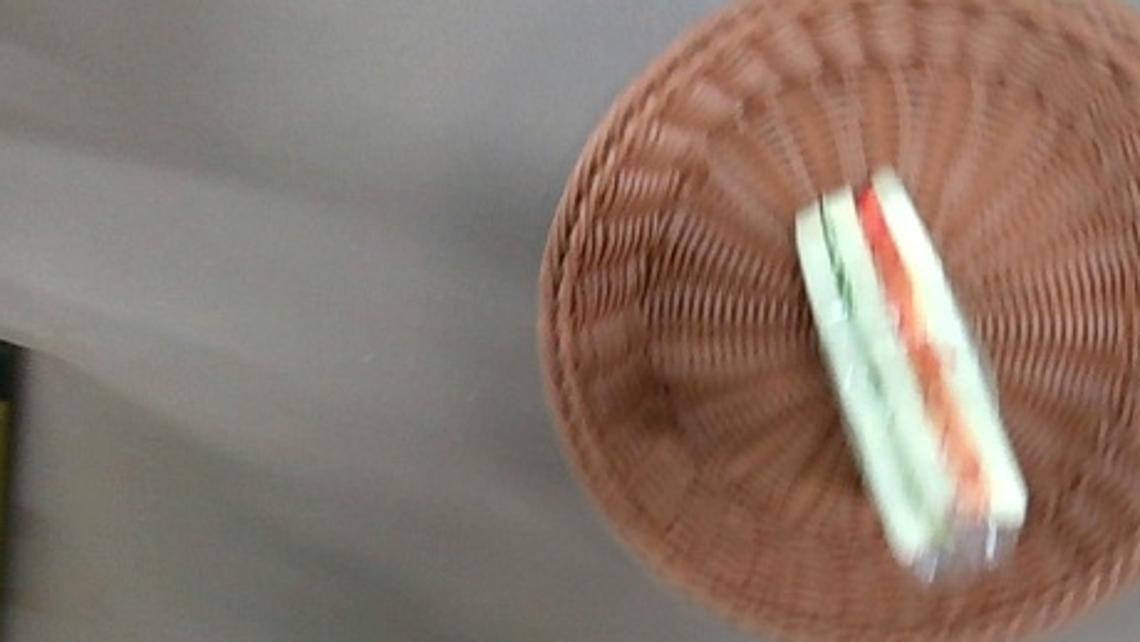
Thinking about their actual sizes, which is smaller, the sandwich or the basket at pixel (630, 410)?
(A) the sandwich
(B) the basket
A
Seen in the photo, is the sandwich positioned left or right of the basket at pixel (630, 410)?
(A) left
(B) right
B
